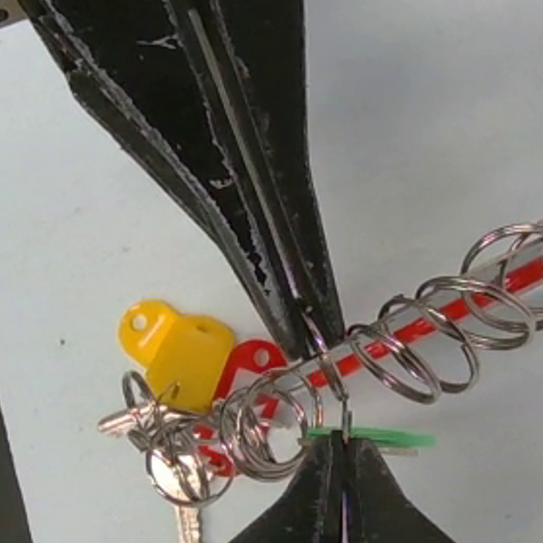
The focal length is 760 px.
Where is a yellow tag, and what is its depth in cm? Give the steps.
Pixel: (180, 351)
Edge pixels: (154, 393), (183, 316)
Size in pixels = √((183 − 154)² + (393 − 316)²) = 82 px
True size ≈ 2.8 cm
Distance from the camera = focal length × true size / size in pixels = 760 × 2.8 / 82 = 26.0 cm
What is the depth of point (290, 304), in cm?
15.4
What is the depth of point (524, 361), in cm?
27.3
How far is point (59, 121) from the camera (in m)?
0.28
